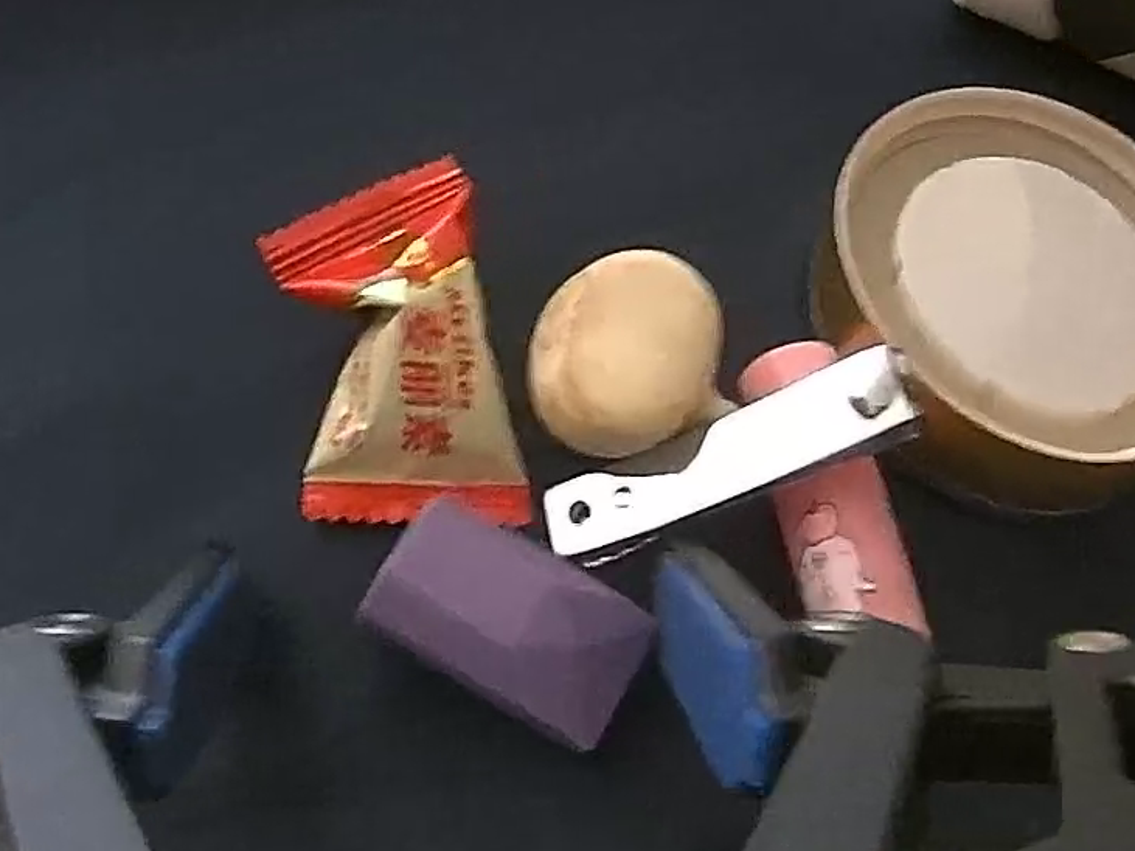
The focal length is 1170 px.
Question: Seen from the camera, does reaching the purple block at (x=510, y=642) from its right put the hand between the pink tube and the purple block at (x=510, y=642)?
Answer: yes

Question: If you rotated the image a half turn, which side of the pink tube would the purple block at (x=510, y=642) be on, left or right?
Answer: right

